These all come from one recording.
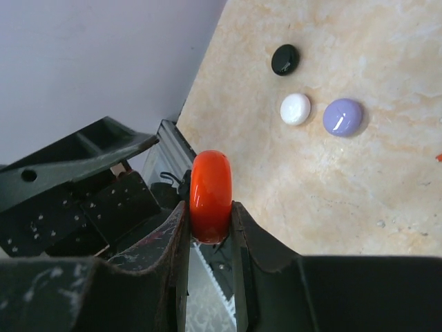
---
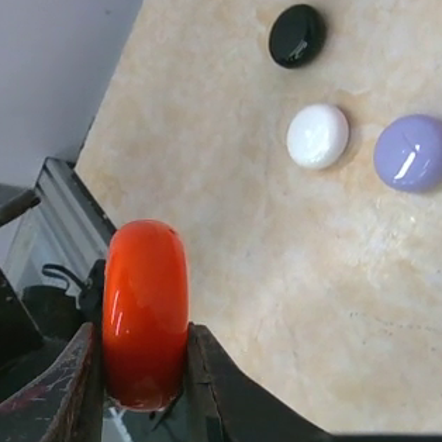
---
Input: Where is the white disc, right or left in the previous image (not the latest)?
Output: Right
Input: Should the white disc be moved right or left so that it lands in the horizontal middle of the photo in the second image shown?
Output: Left
